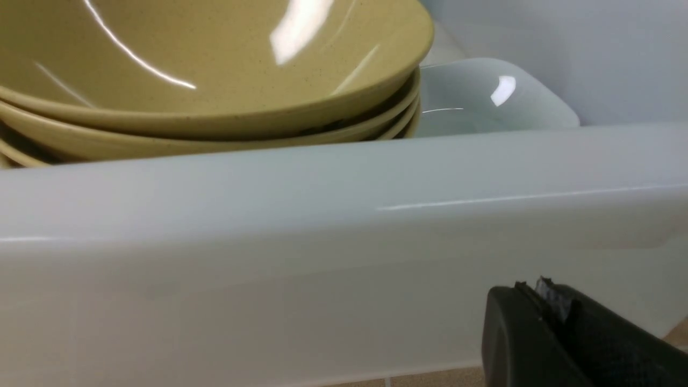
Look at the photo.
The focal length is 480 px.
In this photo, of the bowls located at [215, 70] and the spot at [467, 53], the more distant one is the spot at [467, 53].
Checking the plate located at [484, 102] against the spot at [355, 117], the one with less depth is the spot at [355, 117].
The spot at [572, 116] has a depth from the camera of 327 mm.
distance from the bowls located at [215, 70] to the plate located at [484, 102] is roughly 200 mm
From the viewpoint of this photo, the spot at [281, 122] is 179 mm away.
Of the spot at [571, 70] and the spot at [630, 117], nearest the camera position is the spot at [630, 117].
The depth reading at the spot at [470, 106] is 376 mm.
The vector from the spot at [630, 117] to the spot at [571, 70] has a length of 71 mm.
